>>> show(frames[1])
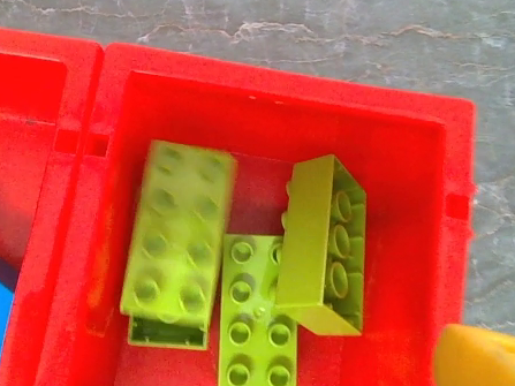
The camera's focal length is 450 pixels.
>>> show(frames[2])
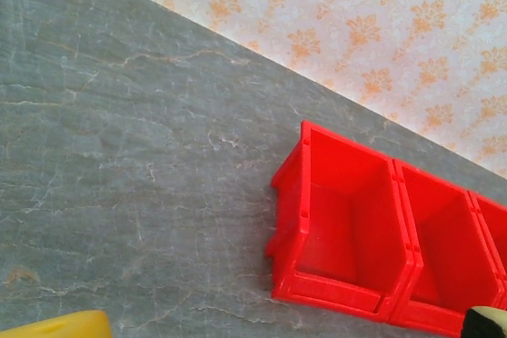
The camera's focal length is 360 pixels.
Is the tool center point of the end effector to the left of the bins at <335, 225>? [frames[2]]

Yes

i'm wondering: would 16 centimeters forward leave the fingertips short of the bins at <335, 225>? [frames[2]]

Yes

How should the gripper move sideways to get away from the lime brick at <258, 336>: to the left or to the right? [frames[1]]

Left

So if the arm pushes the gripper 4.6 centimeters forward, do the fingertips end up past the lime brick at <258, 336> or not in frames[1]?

No

